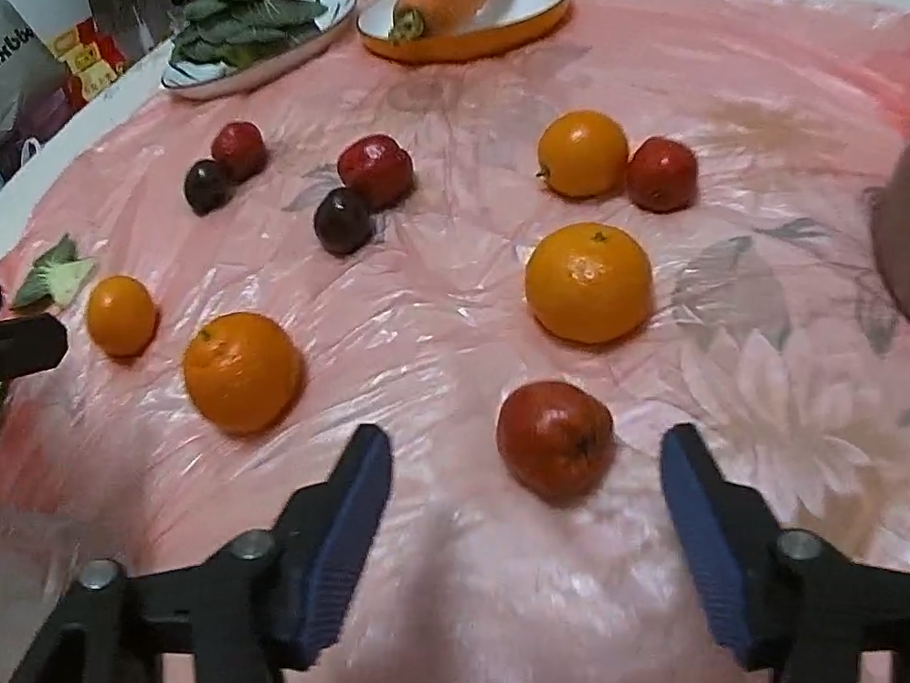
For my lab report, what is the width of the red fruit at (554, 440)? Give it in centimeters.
around 3 cm
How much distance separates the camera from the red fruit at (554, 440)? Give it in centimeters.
around 14 cm
